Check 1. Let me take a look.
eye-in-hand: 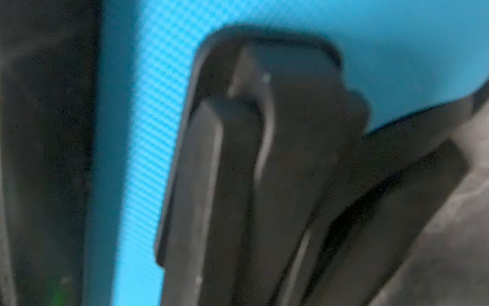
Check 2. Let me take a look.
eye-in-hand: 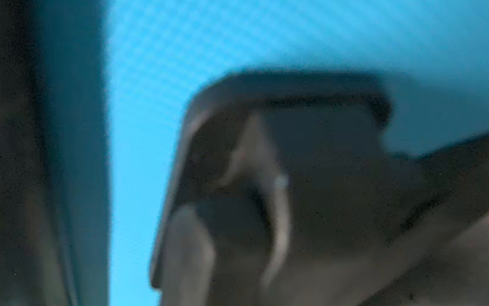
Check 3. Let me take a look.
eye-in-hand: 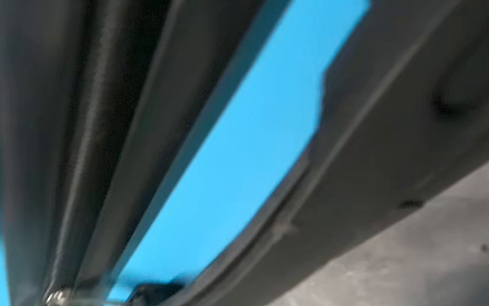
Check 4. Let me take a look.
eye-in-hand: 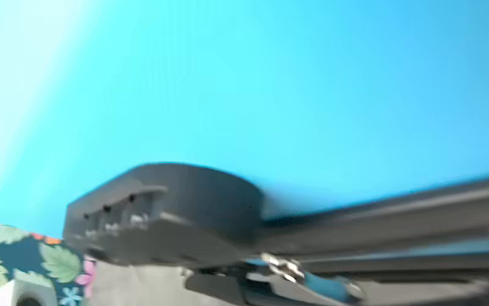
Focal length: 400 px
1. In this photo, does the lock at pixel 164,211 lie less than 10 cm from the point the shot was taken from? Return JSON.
{"estimate": true}
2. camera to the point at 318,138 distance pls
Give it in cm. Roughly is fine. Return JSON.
{"estimate_cm": 6}
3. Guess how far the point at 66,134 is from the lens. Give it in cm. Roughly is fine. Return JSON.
{"estimate_cm": 8}
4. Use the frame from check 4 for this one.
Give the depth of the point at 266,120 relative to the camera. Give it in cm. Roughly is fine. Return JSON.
{"estimate_cm": 6}
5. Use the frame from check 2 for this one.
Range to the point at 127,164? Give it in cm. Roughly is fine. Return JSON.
{"estimate_cm": 6}
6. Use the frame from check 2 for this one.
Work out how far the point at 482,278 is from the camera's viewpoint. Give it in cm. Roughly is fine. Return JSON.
{"estimate_cm": 9}
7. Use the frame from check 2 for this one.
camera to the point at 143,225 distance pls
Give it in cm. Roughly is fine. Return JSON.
{"estimate_cm": 7}
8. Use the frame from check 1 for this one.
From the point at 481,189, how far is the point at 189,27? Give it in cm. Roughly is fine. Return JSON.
{"estimate_cm": 8}
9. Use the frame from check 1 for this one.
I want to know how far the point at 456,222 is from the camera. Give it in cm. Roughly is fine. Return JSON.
{"estimate_cm": 10}
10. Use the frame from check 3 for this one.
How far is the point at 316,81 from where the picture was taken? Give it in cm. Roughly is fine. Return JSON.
{"estimate_cm": 7}
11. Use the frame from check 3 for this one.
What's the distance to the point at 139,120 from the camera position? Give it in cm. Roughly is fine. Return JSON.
{"estimate_cm": 7}
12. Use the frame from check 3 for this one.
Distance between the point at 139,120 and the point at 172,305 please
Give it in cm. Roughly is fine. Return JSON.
{"estimate_cm": 7}
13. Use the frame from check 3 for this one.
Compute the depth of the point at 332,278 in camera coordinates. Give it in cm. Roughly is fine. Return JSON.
{"estimate_cm": 17}
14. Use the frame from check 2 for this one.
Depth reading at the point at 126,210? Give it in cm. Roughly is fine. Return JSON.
{"estimate_cm": 6}
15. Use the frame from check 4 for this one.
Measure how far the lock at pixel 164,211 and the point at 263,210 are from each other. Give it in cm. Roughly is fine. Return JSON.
{"estimate_cm": 2}
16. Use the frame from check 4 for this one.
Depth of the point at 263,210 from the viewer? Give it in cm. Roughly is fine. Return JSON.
{"estimate_cm": 8}
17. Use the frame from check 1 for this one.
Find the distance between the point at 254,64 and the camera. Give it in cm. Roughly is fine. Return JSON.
{"estimate_cm": 5}
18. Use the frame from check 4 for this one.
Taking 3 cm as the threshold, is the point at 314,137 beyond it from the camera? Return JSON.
{"estimate": true}
